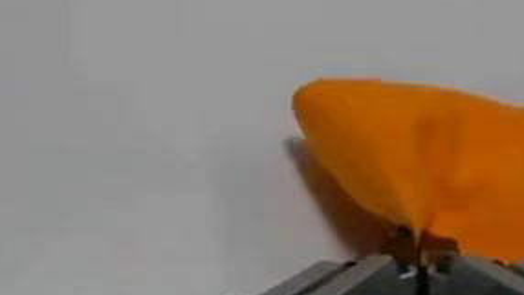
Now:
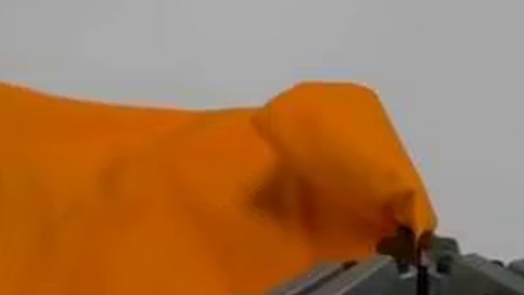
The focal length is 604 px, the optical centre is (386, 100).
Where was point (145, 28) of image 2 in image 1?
out of view
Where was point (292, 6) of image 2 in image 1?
out of view
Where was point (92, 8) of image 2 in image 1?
out of view
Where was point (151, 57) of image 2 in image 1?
out of view
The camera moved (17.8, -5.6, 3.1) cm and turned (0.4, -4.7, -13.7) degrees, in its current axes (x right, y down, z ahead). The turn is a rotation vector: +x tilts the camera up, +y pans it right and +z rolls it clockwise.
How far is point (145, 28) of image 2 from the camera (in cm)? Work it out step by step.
In image 1: out of view, so can't triangulate
Depth ≈ 37.5 cm
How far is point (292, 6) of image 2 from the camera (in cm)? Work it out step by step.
In image 1: out of view, so can't triangulate
Depth ≈ 44.4 cm
